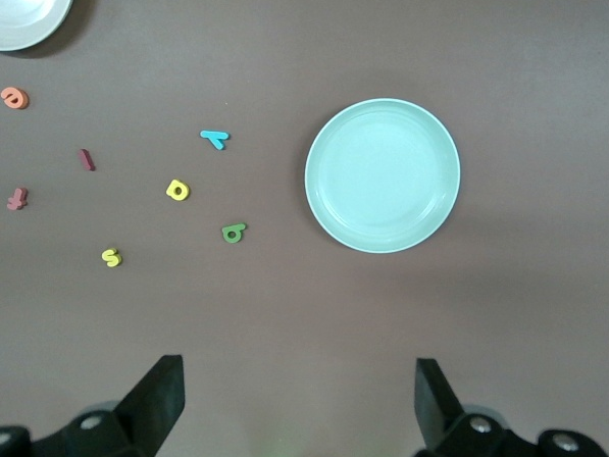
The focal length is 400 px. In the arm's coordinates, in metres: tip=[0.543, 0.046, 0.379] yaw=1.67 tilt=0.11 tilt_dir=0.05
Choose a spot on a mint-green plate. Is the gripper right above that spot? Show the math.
Mint-green plate: pixel (382, 180)
Going straight down, the gripper lands at: (319, 204)
Gap right in the image ≈ 0.083 m
Gap up in the image ≈ 0.031 m
Image right, in the arm's axes = (cos(yaw), sin(yaw)) = (cos(1.67), sin(1.67)) = (-0.099, 0.995)
Image up, in the arm's axes = (-sin(yaw), cos(yaw)) = (-0.995, -0.099)
Move = gap right * image right + gap up * image up = 0.083 * (-0.099, 0.995) + 0.031 * (-0.995, -0.099) = (-0.039, 0.080) m
Target = tip + move = (0.543, 0.046) + (-0.039, 0.080) = (0.504, 0.126) m
Distance to move = sqrt((-0.039)^2 + 0.080^2) = 0.089 m
Lined up (within 0.02 m)? 0.089 >= 0.02, so no
